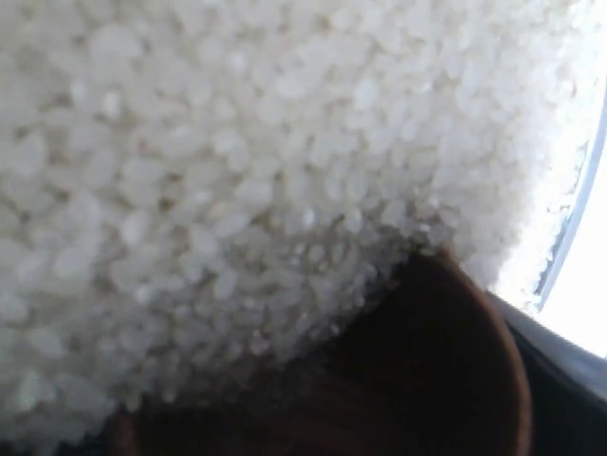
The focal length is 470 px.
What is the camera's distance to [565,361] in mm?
78

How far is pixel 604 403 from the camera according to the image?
0.07 m

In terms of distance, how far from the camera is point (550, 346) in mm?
82

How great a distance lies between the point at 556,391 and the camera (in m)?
0.08

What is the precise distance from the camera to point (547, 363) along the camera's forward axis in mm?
78

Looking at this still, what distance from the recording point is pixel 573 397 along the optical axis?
2.89 inches
